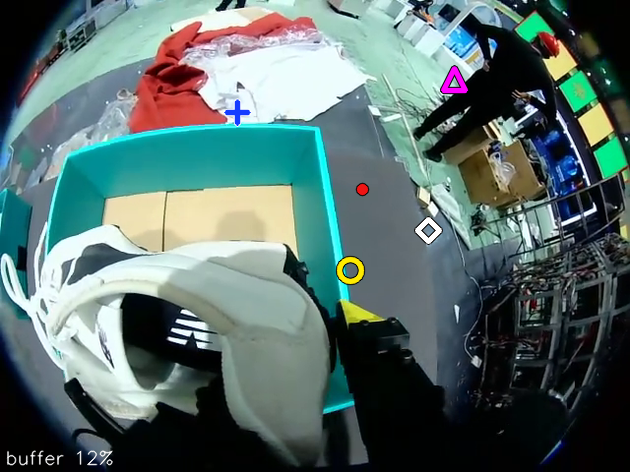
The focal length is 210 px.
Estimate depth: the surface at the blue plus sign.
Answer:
roughly 1.182m
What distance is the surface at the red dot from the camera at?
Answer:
roughly 0.392m
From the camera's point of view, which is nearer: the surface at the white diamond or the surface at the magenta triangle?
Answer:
the surface at the white diamond
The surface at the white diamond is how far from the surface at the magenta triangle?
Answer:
roughly 4.330m
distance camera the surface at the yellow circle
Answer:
roughly 0.337m
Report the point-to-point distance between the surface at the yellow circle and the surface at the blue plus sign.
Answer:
roughly 1.338m
